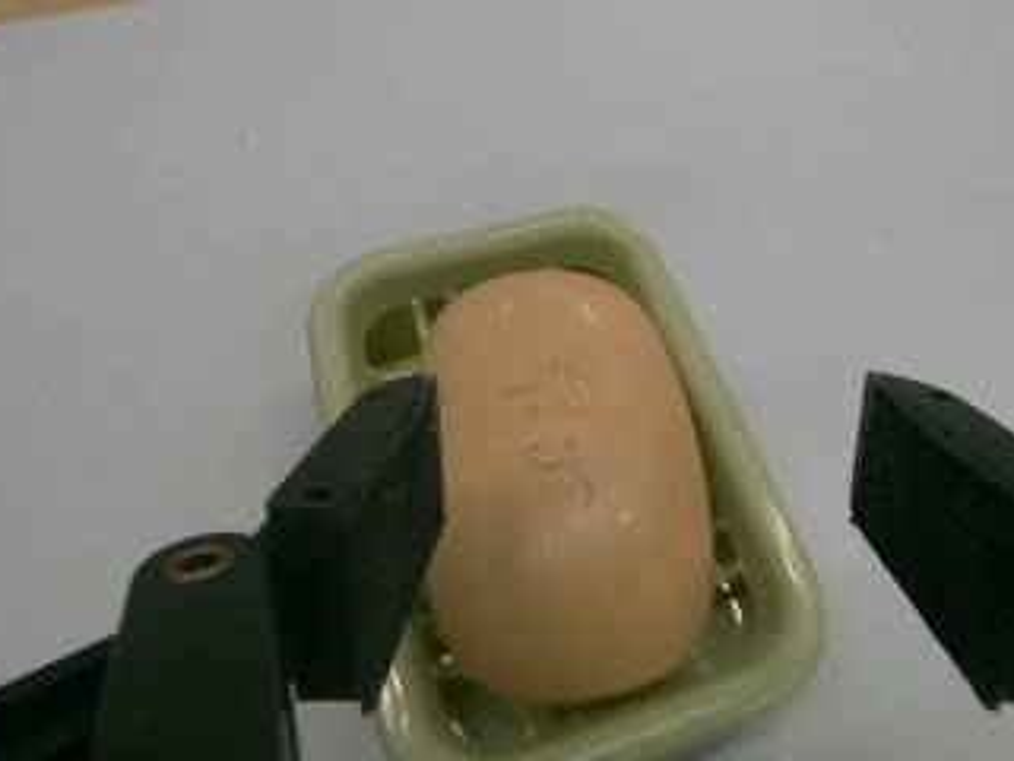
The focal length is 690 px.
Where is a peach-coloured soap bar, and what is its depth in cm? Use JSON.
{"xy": [568, 575], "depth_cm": 11.4}
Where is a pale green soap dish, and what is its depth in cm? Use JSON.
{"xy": [445, 721], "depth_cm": 12.1}
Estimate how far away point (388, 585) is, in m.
0.075
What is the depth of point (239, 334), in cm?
19.0
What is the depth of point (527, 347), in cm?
13.7
